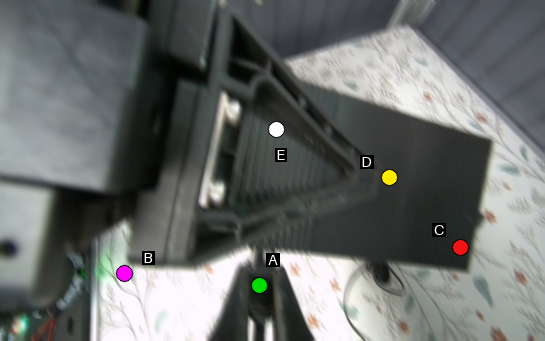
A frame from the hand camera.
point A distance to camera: 80mm.
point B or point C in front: Point C.
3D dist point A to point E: 60mm.
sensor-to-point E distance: 73mm.
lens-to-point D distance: 90mm.
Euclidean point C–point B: 357mm.
